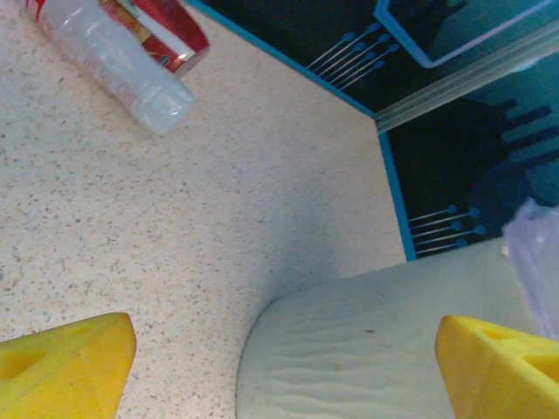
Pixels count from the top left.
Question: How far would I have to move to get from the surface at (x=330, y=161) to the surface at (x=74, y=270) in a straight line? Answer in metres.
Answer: approximately 0.426 m

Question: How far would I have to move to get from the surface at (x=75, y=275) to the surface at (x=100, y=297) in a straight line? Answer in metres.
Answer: approximately 0.025 m

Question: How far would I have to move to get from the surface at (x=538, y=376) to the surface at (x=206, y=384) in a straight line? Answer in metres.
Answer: approximately 0.300 m

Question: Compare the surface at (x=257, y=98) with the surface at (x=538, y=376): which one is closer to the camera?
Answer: the surface at (x=538, y=376)

